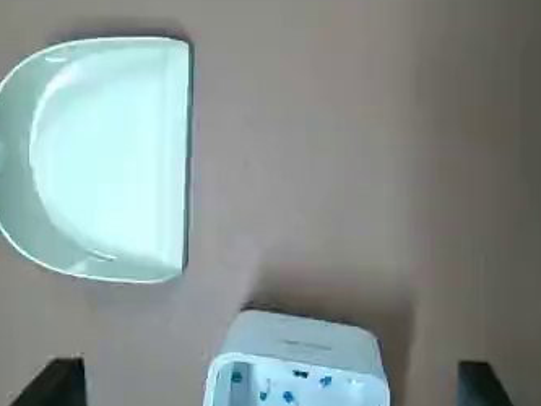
Seen from the camera, pixel (47, 172) lies at a depth of 631 mm.
The picture puts pixel (324, 47) at a depth of 581 mm.
In camera coordinates, pixel (324, 216) has a depth of 611 mm.
The 3D distance between pixel (47, 172) and pixel (238, 17) comes to 241 mm.
The distance from pixel (324, 47) to pixel (324, 216) is 161 mm.
